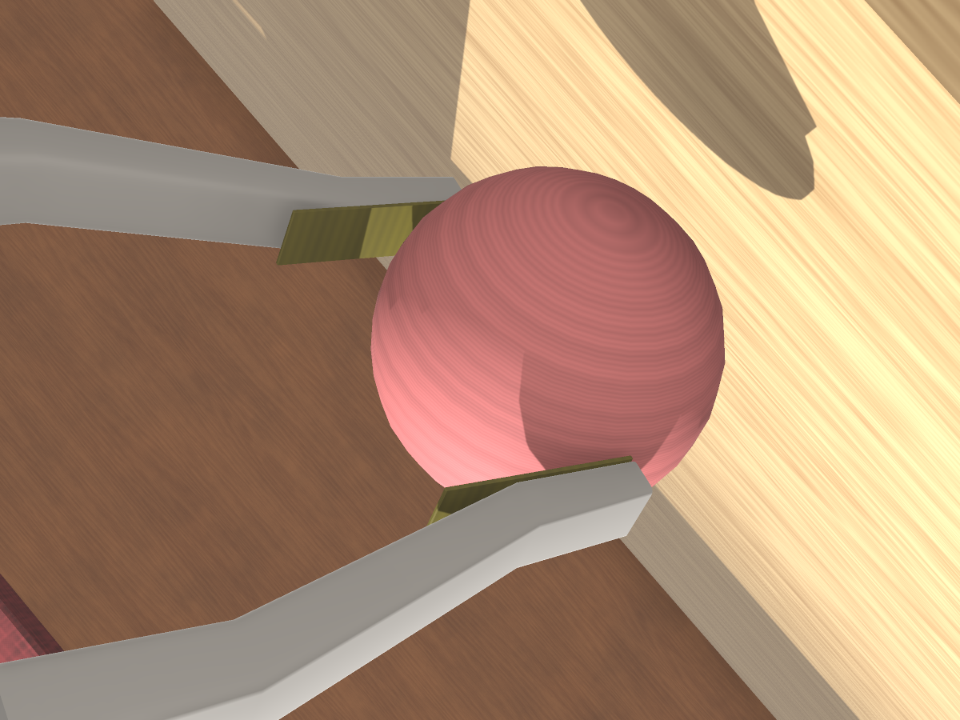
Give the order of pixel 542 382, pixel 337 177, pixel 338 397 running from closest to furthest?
pixel 542 382 → pixel 337 177 → pixel 338 397

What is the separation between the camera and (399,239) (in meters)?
0.316

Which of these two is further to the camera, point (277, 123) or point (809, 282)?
point (277, 123)

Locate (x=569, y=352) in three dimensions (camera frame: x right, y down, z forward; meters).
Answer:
(0.015, -0.001, 0.271)

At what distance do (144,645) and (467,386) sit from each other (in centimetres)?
8.0

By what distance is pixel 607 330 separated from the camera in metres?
0.272

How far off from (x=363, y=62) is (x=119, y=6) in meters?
0.923

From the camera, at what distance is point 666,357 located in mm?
278

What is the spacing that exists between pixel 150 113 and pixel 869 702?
0.960 meters

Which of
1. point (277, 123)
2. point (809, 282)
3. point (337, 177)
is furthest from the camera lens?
point (277, 123)

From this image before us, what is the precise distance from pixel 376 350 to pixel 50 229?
126.4 cm

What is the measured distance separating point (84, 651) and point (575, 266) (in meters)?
0.106

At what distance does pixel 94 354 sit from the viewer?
1.482 meters

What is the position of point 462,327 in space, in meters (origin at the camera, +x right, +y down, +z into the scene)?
(-0.003, -0.006, 0.275)

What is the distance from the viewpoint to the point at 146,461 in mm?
1472

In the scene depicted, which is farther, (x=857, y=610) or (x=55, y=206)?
(x=857, y=610)

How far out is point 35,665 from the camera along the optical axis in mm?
210

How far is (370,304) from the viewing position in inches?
58.53

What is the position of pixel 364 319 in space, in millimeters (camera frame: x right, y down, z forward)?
(-107, -37, 1485)

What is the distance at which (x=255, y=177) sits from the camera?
300mm

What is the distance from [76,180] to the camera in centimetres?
28.7

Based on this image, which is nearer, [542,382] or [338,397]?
[542,382]

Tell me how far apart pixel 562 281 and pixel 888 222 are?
5.8cm
